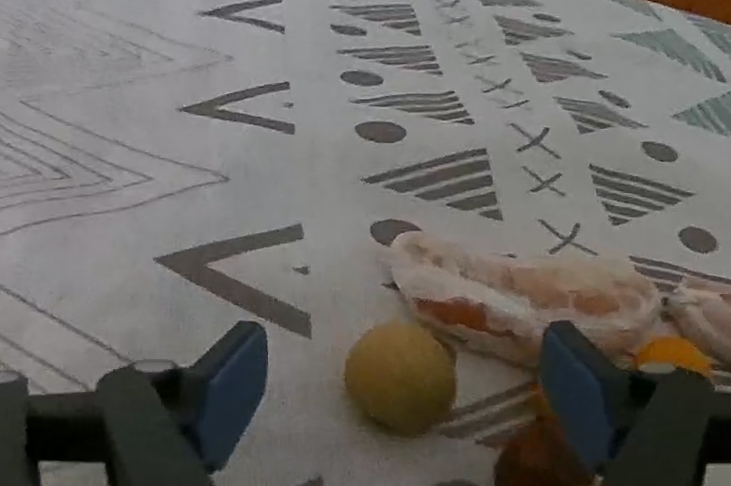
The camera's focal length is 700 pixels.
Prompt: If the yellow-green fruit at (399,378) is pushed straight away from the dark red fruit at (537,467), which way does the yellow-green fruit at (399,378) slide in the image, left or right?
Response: Left

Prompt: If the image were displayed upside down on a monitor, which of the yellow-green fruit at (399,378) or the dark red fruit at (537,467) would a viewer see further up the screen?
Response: The dark red fruit

